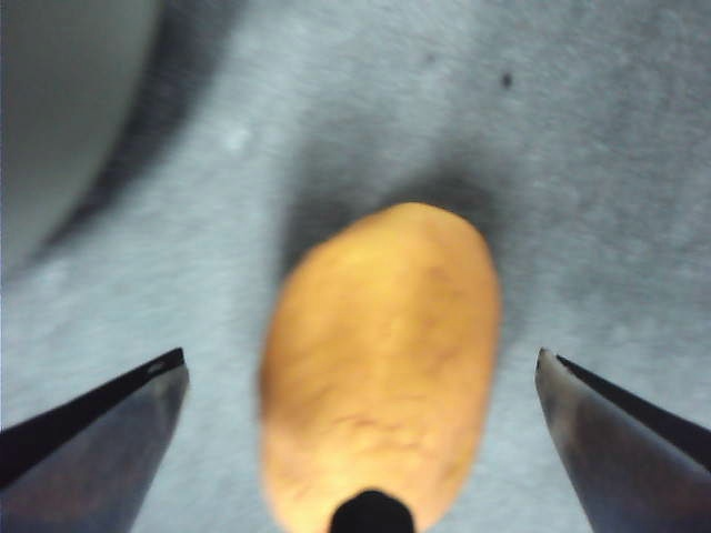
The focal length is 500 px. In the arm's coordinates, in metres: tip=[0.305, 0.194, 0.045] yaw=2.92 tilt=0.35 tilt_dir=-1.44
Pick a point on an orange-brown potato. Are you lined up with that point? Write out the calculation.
Orange-brown potato: at (381, 347)
Where the gripper would land: (363, 361)
Offset right in the picture ≈ 0.006 m
Offset up in the picture ≈ 0.010 m
Picture right, in the arm's axes = (cos(yaw), sin(yaw)) = (cos(2.92), sin(2.92)) = (-0.976, 0.220)
Picture up, in the arm's axes = (-sin(yaw), cos(yaw)) = (-0.220, -0.976)
Move = offset right * picture right + offset up * picture up = 0.006 * (-0.976, 0.220) + 0.010 * (-0.220, -0.976) = (-0.008, -0.008) m
Target = tip + move = (0.305, 0.194) + (-0.008, -0.008) = (0.297, 0.186) m
Length of the move = sqrt((-0.008)^2 + (-0.008)^2) = 0.011 m
Lined up (within 0.02 m)? 0.011 < 0.02, so yes
